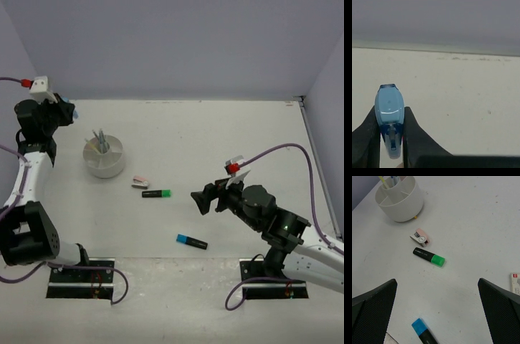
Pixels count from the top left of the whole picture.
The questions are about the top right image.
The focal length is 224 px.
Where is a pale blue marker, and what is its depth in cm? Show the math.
Pixel: (388, 109)
Edge pixels: (377, 121), (403, 121)
Span in the image = 403 - 377 = 26 px
Actual span ~ 1.3 cm
Depth = focal length * actual span / span in the image = 224 * 1.3 / 26 = 11.2 cm
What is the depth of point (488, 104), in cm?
50.0
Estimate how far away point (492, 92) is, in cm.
51.9
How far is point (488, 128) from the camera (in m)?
0.468
